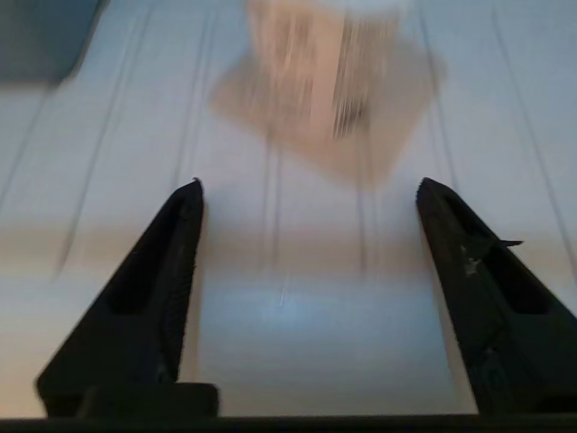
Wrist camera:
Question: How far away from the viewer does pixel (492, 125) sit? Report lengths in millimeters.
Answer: about 180 millimeters

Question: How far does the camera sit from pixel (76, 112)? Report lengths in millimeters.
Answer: about 172 millimeters

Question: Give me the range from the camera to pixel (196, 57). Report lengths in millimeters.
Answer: about 191 millimeters

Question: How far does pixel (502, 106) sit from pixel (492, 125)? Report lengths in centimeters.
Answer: about 1.3 centimeters

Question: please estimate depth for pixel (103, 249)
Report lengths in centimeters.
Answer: about 14.4 centimeters

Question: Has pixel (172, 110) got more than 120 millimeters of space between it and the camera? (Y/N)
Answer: Y

